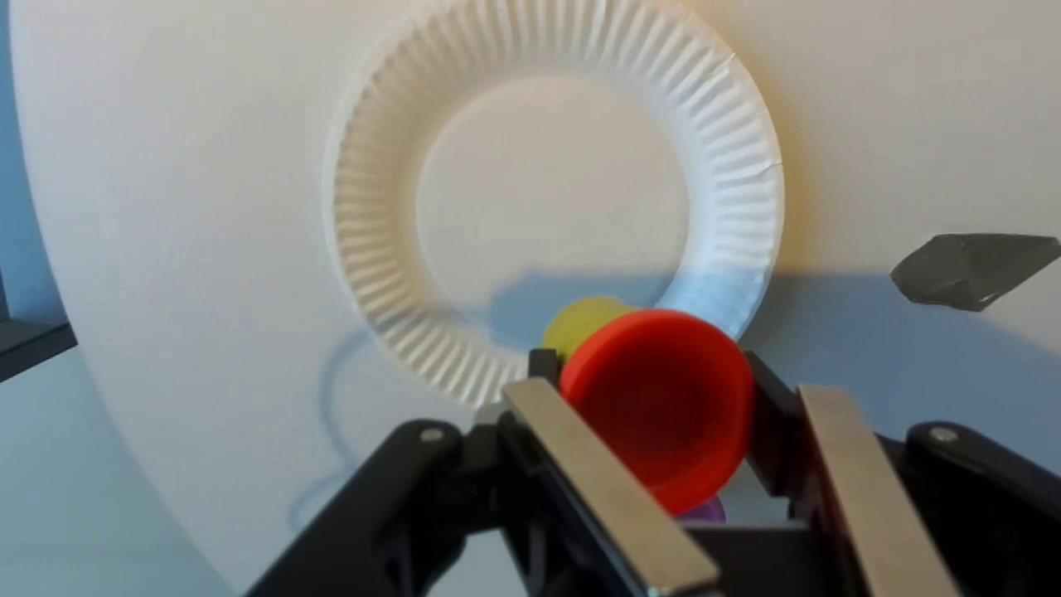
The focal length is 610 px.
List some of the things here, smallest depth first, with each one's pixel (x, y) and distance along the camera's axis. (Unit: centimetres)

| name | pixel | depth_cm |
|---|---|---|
| yellow cup | [580, 319] | 18.0 |
| white paper plate | [665, 117] | 28.3 |

